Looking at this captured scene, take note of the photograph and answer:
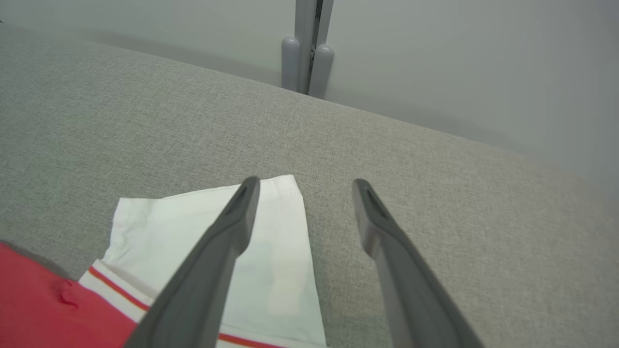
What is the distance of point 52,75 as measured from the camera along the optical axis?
0.232 m

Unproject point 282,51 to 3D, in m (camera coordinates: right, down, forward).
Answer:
(-0.054, -0.252, 0.497)

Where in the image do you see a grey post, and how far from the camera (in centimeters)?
(308,53), 50.0 centimeters

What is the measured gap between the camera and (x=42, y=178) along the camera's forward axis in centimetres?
17.6

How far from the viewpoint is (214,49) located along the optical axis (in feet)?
1.791

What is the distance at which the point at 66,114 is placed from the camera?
20.8 cm

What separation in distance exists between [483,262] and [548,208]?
10.7 cm

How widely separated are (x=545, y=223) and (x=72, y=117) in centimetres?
44.8

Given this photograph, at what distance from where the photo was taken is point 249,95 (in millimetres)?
250

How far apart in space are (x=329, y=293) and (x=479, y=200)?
0.164m

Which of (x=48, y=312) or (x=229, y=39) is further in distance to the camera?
(x=229, y=39)

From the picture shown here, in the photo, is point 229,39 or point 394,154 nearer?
point 394,154

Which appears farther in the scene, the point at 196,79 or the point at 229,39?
the point at 229,39

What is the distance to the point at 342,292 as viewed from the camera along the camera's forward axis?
16.3 cm

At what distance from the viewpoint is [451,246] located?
0.621 feet

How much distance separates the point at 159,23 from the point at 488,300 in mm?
729

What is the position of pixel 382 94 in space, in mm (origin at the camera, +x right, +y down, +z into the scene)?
(169, -174, 539)

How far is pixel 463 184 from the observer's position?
0.223 meters
